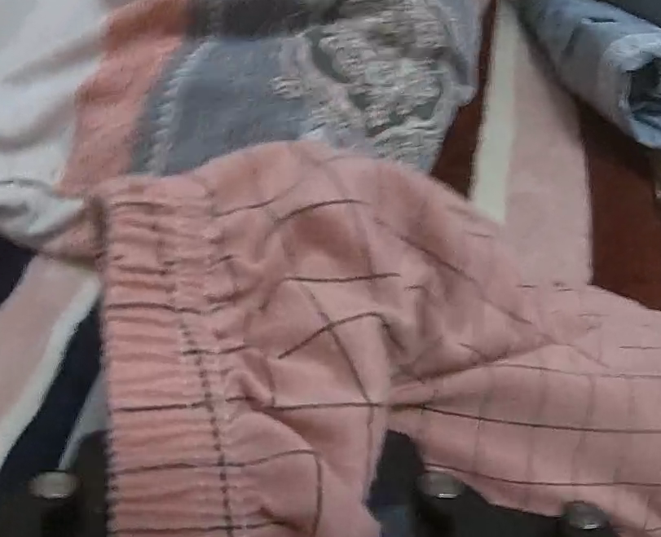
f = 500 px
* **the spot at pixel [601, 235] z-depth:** 26.9 cm
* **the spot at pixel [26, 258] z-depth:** 18.3 cm
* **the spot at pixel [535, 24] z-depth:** 38.5 cm
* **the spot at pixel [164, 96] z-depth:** 17.5 cm
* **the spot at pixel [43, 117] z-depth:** 18.0 cm
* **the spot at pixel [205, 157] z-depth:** 16.7 cm
